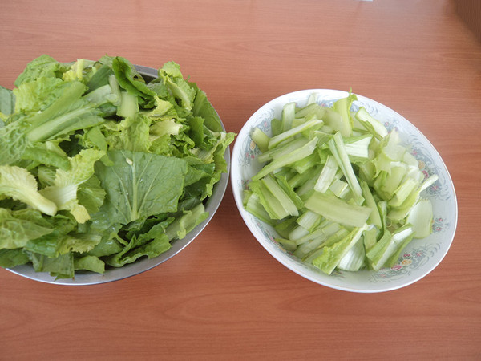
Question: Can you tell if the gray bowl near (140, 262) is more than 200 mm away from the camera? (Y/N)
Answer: Y.

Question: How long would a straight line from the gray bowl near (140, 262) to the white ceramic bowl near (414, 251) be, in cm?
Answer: Approx. 27.2 cm.

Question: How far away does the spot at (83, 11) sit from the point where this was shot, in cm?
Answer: Approx. 63.4 cm.

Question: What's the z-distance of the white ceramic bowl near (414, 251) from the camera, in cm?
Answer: Approx. 45.5 cm.

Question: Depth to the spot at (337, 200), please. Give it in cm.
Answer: Approx. 44.8 cm.

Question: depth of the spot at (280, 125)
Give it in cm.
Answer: Approx. 51.1 cm.

